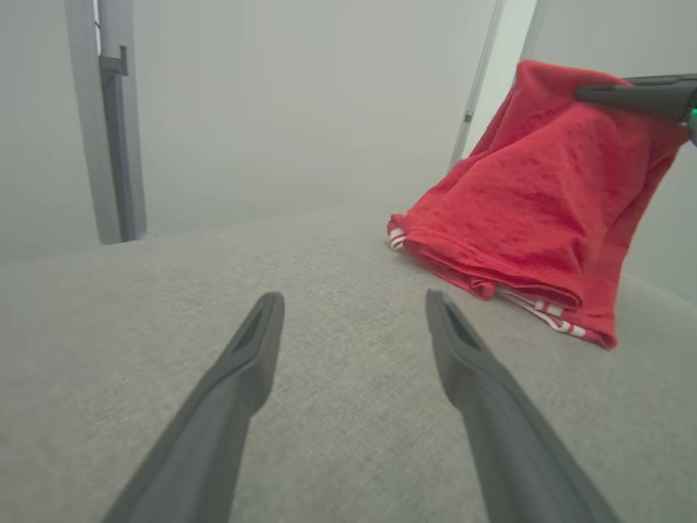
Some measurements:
[request] Does the upright grey post at pixel x=115, y=123 sit beyond the 7.6 inches mark from the camera?
[reply] yes
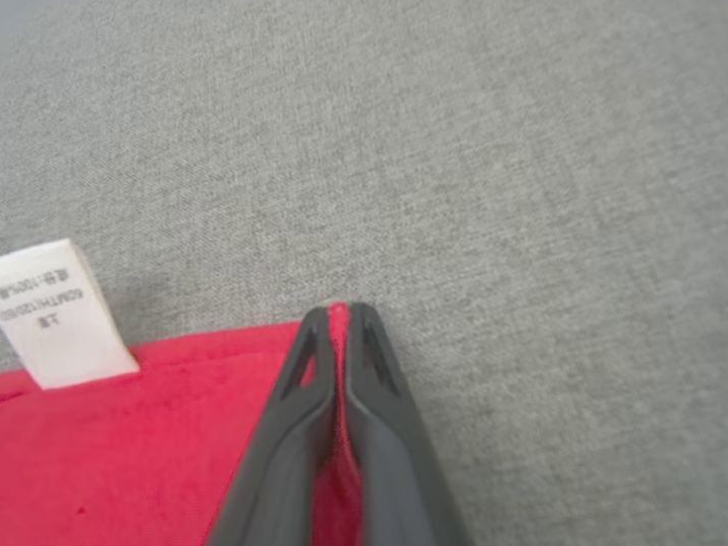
[request] Does the white care label at pixel x=54, y=316 sit beyond the 7.1 inches mark from the camera?
[reply] no
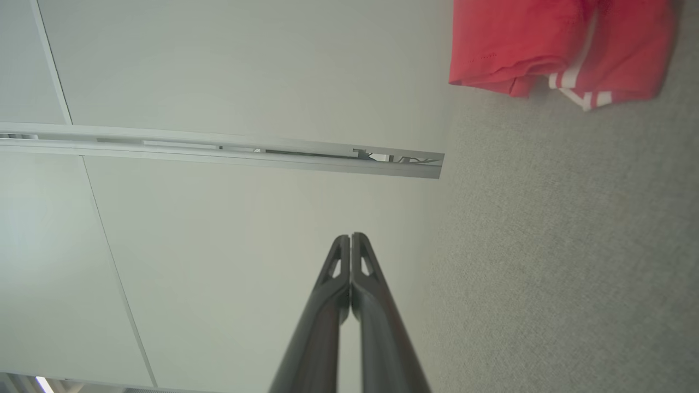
[request] Does the point at x=580, y=75 sit beyond the 4.2 inches mark from the camera?
[reply] yes
